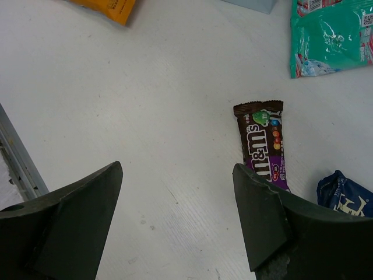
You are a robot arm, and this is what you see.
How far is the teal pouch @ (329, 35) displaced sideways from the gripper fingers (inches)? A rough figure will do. Looks like 7 inches to the right.
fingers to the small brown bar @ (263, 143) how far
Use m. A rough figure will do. 0.16 meters in a straight line.
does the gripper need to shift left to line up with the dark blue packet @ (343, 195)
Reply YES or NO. NO
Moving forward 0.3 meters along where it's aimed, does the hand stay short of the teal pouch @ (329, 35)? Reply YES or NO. NO
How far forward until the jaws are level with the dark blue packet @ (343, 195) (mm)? It's 31 millimeters.
